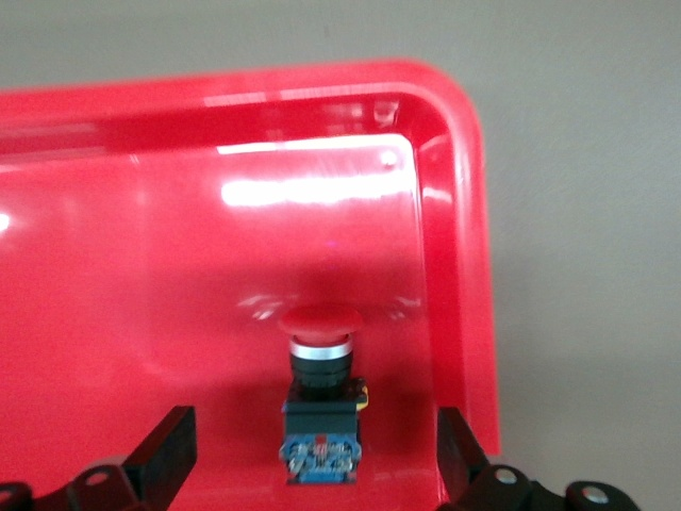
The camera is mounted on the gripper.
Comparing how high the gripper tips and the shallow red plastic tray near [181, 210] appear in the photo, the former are lower.
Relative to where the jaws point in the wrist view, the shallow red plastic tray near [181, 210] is 8.3 cm up.
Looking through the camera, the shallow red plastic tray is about 20.3 cm away.
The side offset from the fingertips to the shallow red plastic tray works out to 7.0 cm left.
